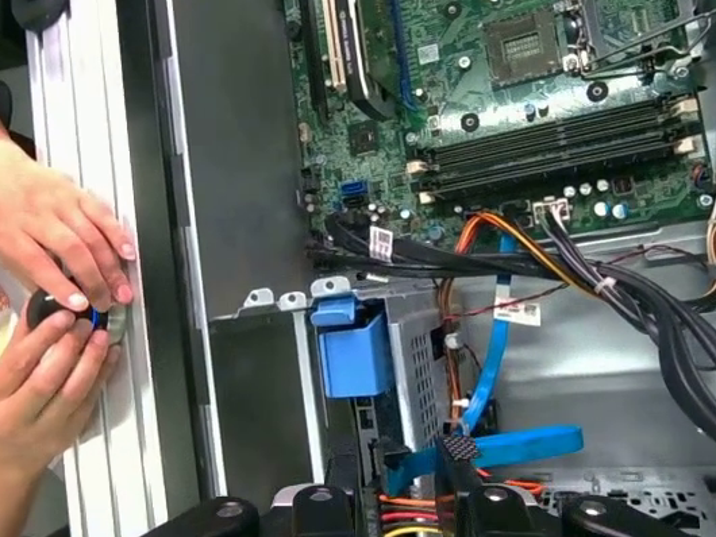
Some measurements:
Measure the straight-line distance from point (312, 354) to point (197, 178). [metres] Digits only. 0.093
Is the perforated cage wall at (420, 377) further back in the scene than point (526, 336)? (Y/N) N
Could you estimate how far point (266, 259) is from the camera, in metres? Digits only. 0.301
